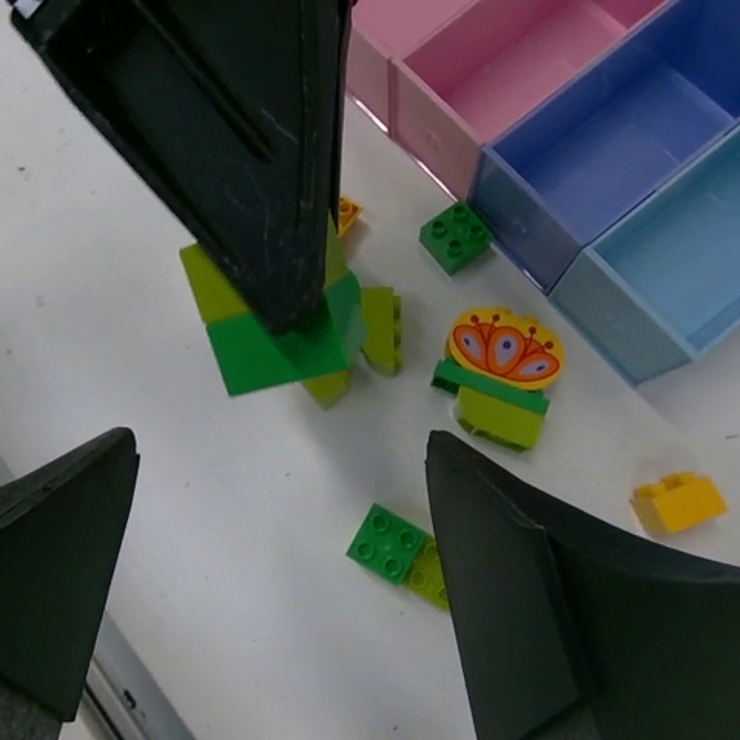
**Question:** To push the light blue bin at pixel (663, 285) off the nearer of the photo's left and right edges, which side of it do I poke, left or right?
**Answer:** left

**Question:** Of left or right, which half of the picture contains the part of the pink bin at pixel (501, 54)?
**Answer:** right

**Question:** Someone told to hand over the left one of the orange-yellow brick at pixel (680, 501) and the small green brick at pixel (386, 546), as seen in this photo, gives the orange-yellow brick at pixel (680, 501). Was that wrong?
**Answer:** yes

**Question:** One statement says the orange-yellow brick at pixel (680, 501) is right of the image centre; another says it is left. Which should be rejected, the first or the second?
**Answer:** the second

